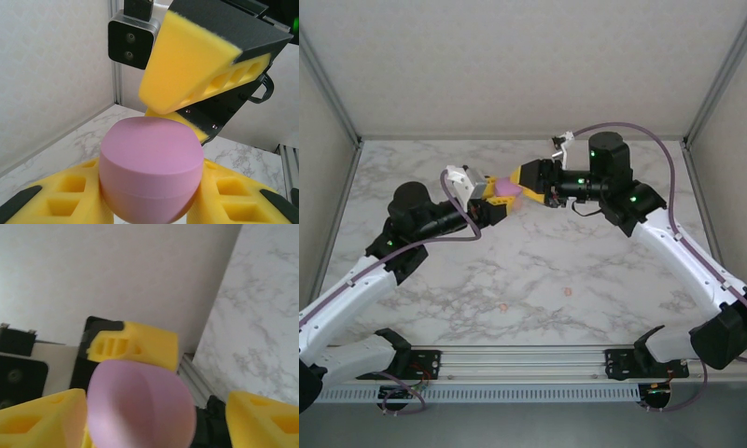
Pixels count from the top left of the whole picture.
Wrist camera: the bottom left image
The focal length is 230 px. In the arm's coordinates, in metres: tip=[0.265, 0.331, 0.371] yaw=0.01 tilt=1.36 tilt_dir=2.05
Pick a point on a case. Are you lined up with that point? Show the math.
Case: pixel (140, 413)
Where the gripper would land, going straight down: (156, 399)
Gap right in the image ≈ 0.003 m
Gap up in the image ≈ -0.006 m
Image right, in the arm's axes = (cos(yaw), sin(yaw)) = (cos(0.01), sin(0.01)) = (1.000, 0.010)
Image up, in the arm's axes = (-sin(yaw), cos(yaw)) = (-0.010, 1.000)
Move = gap right * image right + gap up * image up = 0.003 * (1.000, 0.010) + (-0.006) * (-0.010, 1.000) = (0.003, -0.006) m
Target = tip + move = (0.265, 0.331) + (0.003, -0.006) = (0.268, 0.325) m
Distance to move = sqrt(0.003^2 + (-0.006)^2) = 0.007 m
Lined up (within 0.02 m)? 0.007 < 0.02, so yes
